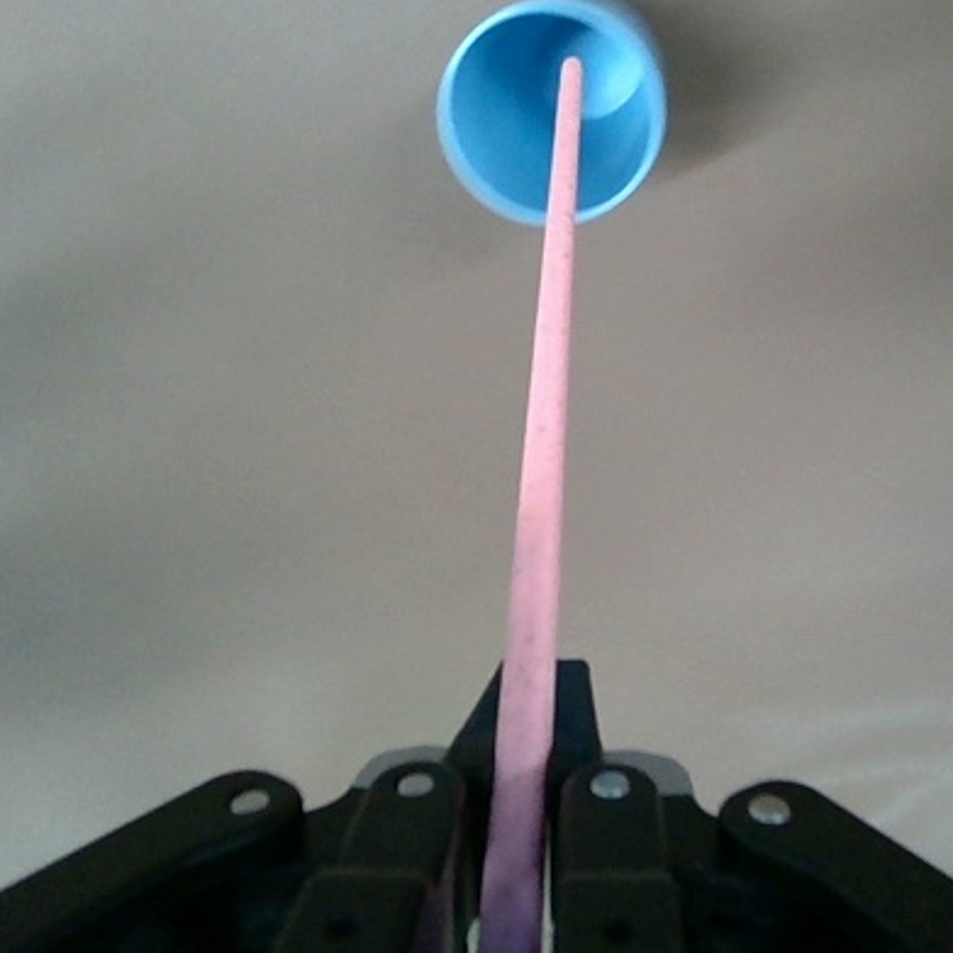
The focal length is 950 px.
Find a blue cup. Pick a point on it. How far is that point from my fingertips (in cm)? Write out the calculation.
Where the fingertips would meet: pixel (546, 715), depth ≈ 16.4 cm
Blue cup: pixel (500, 74), depth ≈ 37.5 cm
Ahead = object depth − fingertip depth = 37.5 − 16.4 = 21.1 cm
Right of the fingertips ≈ -3.2 cm
Down from the fingertips ≈ -17.8 cm
Distance = √(ahead² + right² + down²) = √(21.1² + (-3.2)² + (-17.8)²) = 27.8 cm
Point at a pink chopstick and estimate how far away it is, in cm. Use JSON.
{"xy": [522, 734], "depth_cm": 12.9}
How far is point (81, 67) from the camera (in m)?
0.448
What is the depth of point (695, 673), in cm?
59.1
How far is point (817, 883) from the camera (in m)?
0.097
